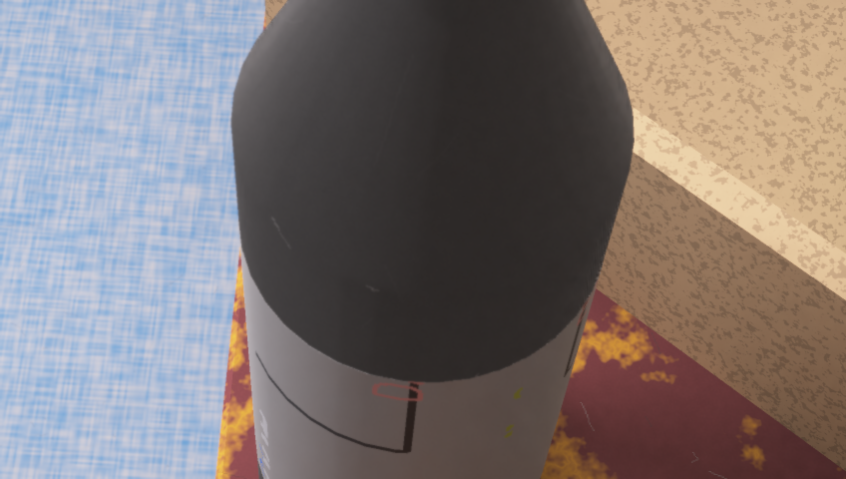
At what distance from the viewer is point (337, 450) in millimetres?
375

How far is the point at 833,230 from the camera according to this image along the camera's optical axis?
0.532 m

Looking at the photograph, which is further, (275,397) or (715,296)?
(715,296)

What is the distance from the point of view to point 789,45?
1.861 ft

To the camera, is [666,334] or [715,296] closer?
[715,296]

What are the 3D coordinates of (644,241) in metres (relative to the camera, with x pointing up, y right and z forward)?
(-0.001, 0.062, 0.484)

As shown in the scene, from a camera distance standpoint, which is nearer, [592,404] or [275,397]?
[275,397]

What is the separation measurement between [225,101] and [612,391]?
1080 millimetres

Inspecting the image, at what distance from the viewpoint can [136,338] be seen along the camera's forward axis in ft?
4.668

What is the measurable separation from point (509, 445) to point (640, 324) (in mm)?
145

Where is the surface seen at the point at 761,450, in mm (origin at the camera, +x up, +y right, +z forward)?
(-61, 98, 497)

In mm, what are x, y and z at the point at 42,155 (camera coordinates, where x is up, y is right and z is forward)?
(74, -332, 1507)

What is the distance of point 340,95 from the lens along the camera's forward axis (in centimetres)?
28.8

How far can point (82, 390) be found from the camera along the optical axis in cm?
139.7

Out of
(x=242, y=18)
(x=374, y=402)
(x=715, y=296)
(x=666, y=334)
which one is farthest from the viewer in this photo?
(x=242, y=18)

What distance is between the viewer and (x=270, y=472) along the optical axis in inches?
16.76

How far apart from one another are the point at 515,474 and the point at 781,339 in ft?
0.349

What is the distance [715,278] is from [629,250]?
0.031 metres

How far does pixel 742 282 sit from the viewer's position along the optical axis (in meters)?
0.464

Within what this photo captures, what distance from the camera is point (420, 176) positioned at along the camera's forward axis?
291mm

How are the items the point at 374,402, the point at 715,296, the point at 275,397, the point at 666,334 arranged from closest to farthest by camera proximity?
1. the point at 374,402
2. the point at 275,397
3. the point at 715,296
4. the point at 666,334

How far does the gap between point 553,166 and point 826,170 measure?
0.876ft
